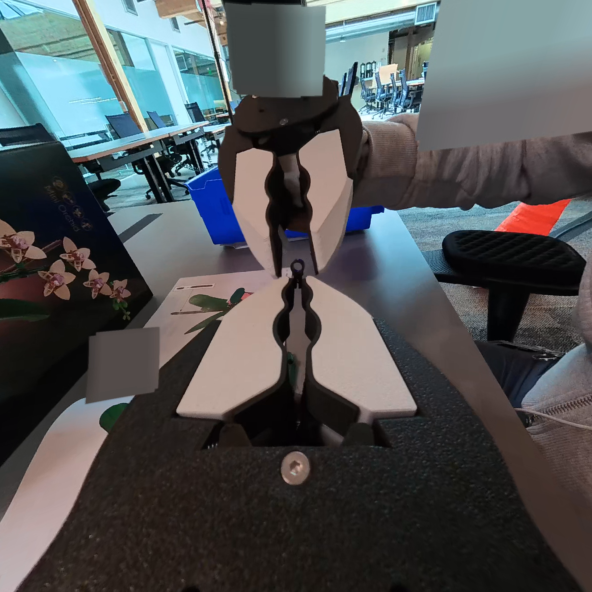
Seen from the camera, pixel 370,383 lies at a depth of 71 mm.
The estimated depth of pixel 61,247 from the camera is 234 mm.
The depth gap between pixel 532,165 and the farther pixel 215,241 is 167 mm.
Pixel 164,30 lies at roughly 4937 mm from the camera.
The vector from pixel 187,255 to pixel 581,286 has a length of 494 mm.
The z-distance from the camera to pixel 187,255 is 445 mm.
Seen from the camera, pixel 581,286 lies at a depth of 201 mm.
